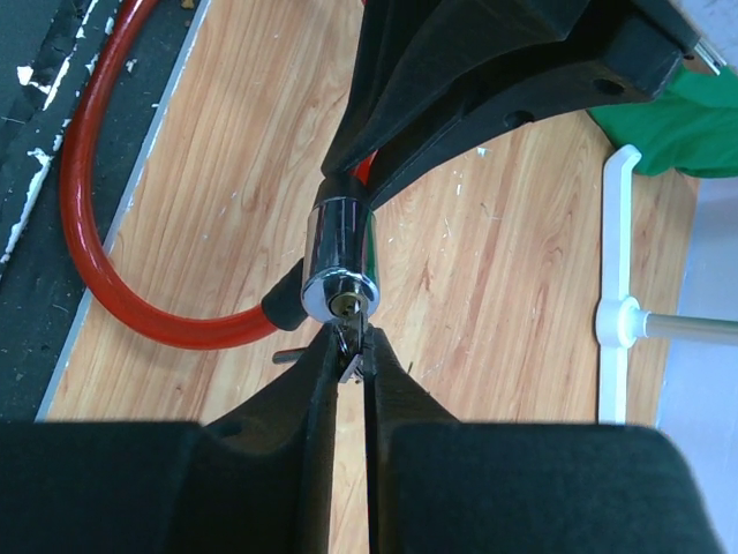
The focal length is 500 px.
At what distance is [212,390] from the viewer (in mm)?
262

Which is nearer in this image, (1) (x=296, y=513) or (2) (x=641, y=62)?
(1) (x=296, y=513)

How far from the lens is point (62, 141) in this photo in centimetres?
21.4

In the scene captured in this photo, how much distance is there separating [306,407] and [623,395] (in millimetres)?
551

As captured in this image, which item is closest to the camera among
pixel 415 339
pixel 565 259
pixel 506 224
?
pixel 415 339

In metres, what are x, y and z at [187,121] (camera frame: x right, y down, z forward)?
(-0.090, -0.077, 0.244)

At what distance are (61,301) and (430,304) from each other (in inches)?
9.14

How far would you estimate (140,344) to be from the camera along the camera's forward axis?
0.237 meters

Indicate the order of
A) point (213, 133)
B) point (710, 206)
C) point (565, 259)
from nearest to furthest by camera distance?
point (213, 133)
point (565, 259)
point (710, 206)

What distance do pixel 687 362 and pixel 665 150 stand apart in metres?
0.301

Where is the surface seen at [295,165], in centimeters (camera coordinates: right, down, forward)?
(-4.2, -6.4, 28.5)

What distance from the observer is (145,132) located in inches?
9.21

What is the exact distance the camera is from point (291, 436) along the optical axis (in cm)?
7.1

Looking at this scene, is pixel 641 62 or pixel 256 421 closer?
pixel 256 421

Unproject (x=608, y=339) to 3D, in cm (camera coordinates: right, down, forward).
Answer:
(25.6, 6.7, 52.4)

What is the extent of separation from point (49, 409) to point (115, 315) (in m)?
0.052

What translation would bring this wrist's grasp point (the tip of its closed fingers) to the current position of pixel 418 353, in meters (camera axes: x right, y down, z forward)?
(0.040, 0.037, 0.212)

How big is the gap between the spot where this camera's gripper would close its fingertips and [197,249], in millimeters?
136

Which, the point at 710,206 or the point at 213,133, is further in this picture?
the point at 710,206

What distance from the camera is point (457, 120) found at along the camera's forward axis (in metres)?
0.154

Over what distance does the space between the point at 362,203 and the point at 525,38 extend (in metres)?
0.081

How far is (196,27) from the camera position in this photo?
244 mm

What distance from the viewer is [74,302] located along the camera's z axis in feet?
0.754

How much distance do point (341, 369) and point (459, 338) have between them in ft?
0.864

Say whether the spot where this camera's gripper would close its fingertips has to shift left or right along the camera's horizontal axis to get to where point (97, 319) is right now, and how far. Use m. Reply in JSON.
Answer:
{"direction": "left", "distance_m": 0.119}

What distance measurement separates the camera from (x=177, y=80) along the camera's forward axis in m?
0.241

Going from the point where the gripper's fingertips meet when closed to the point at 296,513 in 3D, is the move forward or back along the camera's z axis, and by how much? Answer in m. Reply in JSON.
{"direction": "back", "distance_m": 0.075}
